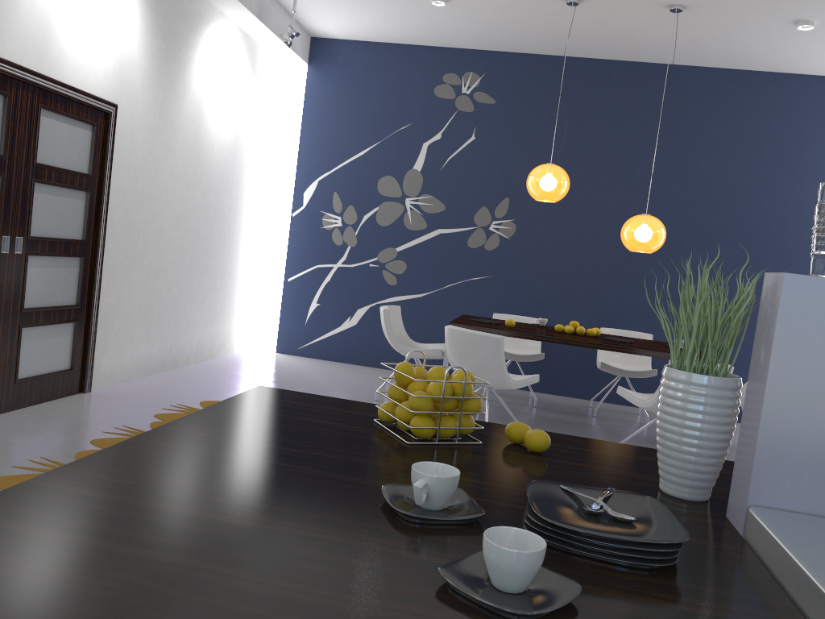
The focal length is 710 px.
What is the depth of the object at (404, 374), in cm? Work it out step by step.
Edges: (404, 361), (404, 388)
Physical size ~ 6.2 cm
Apparent size = 388 - 361 = 27 px
Distance from the camera = focal length * physical size / apparent size = 710 * 6.2 / 27 = 163.0 cm
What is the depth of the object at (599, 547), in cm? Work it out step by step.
Edges: (522, 525), (678, 556)
Physical size ~ 24.7 cm
Apparent size = sqrt((678 - 522)**2 + (556 - 525)**2) = 159 px
Distance from the camera = focal length * physical size / apparent size = 710 * 24.7 / 159 = 110.3 cm
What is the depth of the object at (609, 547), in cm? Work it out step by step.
Edges: (522, 524), (676, 560)
Physical size ~ 24.6 cm
Apparent size = sqrt((676 - 522)**2 + (560 - 524)**2) = 158 px
Distance from the camera = focal length * physical size / apparent size = 710 * 24.6 / 158 = 110.5 cm
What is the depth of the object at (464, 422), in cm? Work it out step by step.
Edges: (456, 410), (467, 434)
Physical size ~ 6.1 cm
Apparent size = sqrt((467 - 456)**2 + (434 - 410)**2) = 26 px
Distance from the camera = focal length * physical size / apparent size = 710 * 6.1 / 26 = 166.6 cm
